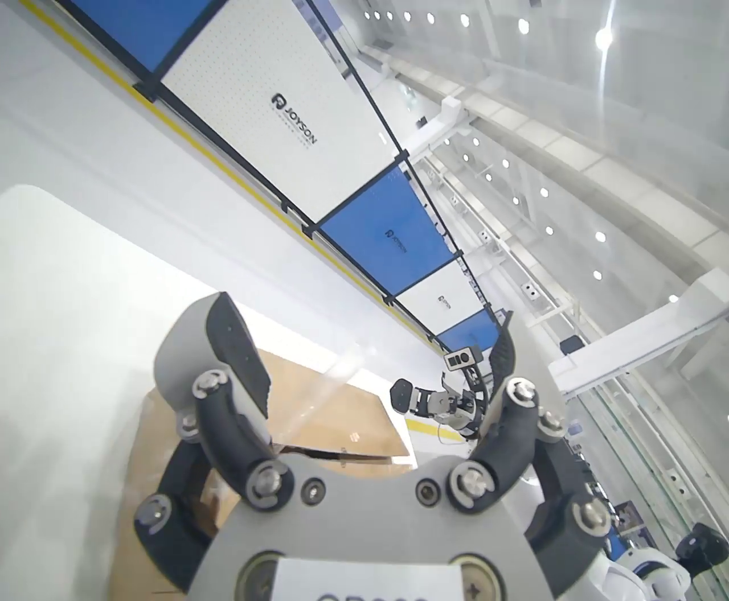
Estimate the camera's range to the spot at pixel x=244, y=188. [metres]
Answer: Its depth is about 2.086 metres.
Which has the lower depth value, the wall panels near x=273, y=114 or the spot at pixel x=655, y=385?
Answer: The wall panels near x=273, y=114 is nearer.
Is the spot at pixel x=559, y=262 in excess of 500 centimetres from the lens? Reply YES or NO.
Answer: YES.
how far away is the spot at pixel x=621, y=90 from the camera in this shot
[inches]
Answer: It's roughly 165.7 inches from the lens.
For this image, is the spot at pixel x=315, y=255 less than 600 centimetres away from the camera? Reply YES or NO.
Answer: YES.
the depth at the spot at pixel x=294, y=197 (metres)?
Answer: Close to 2.365 metres.
